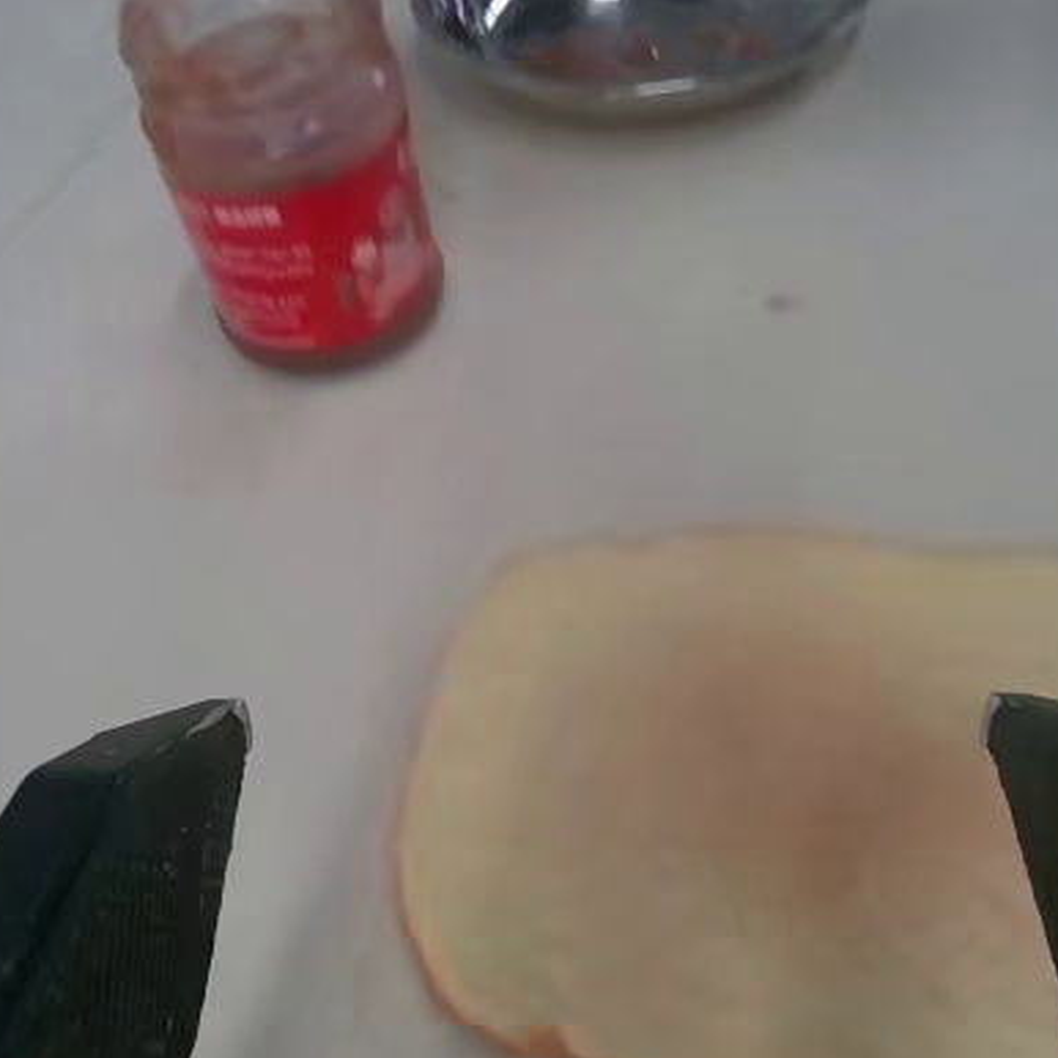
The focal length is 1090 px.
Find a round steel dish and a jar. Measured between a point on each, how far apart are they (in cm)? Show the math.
Round steel dish: at (579, 42), depth ≈ 34.0 cm
Jar: at (269, 83), depth ≈ 21.4 cm
Difference across the image ≈ 10.4 cm
Depth difference = 34.0 - 21.4 = 12.6 cm
Distance = √(difference across the image² + depth difference²) = √(10.4² + 12.6²) = 16.3 cm
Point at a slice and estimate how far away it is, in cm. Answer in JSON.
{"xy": [708, 848], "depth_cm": 17.8}
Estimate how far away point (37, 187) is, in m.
0.333
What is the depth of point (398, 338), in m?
0.265
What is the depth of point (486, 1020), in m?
0.168
